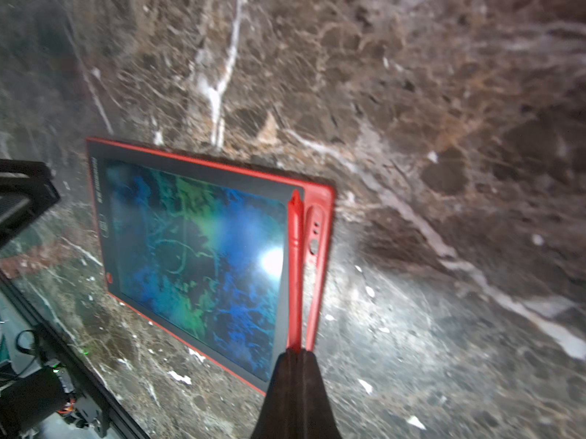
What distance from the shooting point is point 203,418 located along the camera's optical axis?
225 mm

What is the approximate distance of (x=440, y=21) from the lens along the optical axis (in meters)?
0.091

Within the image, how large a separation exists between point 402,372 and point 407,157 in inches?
3.97

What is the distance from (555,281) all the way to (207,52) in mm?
189

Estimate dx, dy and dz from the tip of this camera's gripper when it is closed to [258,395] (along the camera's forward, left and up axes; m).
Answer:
(0.088, 0.027, -0.071)

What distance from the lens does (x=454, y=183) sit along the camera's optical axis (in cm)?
9.9

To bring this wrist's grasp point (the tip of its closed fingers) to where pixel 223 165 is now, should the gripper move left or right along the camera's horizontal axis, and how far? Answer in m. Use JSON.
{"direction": "left", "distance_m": 0.042}

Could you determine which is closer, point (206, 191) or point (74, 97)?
point (206, 191)

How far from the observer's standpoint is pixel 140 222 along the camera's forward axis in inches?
7.81

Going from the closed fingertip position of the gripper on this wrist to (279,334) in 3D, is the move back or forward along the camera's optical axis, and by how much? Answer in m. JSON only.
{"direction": "forward", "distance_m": 0.058}

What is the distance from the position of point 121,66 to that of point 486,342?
26.6 cm

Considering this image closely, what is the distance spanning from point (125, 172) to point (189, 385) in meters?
0.184

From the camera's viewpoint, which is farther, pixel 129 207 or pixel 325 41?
pixel 129 207

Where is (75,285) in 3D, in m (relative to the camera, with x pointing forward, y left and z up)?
(0.297, 0.265, -0.075)

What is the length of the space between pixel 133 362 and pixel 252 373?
182mm

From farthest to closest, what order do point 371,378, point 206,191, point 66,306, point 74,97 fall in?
point 66,306 → point 74,97 → point 206,191 → point 371,378

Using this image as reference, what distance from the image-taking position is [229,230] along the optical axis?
0.155 metres

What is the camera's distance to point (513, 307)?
9.8 centimetres

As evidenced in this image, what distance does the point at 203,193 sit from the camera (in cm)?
15.9

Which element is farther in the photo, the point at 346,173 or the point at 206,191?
the point at 206,191

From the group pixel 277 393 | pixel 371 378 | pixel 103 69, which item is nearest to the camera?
pixel 277 393

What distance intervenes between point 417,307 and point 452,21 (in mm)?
109

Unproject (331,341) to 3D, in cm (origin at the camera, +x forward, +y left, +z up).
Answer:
(14.2, -2.2, -6.6)

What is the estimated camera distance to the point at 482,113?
91mm

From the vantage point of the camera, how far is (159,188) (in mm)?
178

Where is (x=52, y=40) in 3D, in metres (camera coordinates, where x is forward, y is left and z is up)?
(0.211, 0.205, 0.142)

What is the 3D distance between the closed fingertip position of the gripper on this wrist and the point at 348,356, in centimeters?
5.8
